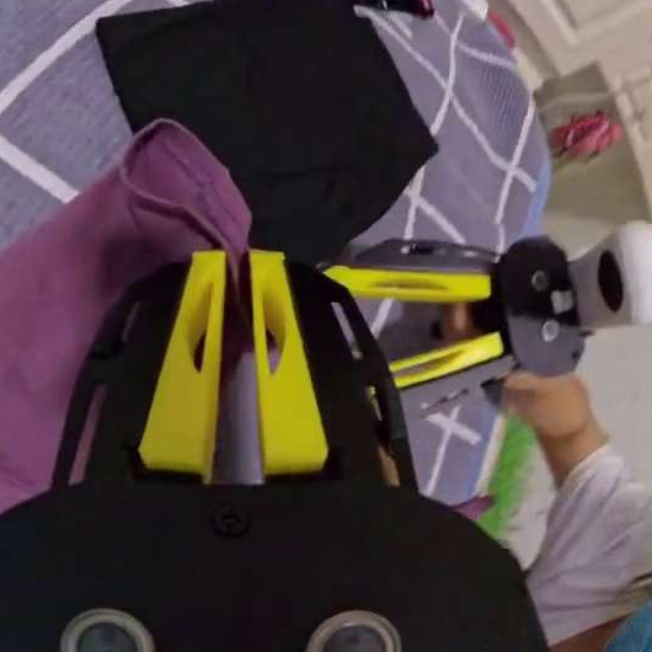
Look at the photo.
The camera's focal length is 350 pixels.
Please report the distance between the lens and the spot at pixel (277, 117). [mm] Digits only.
219

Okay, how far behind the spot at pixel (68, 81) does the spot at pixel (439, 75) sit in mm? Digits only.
248

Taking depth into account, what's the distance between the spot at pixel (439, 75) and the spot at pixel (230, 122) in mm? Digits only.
355

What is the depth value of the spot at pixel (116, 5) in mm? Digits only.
146

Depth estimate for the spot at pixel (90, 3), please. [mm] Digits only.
133

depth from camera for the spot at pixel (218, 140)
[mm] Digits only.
197

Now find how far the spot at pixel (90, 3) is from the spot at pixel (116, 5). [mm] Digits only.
21

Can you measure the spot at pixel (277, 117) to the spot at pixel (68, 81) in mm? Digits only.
152

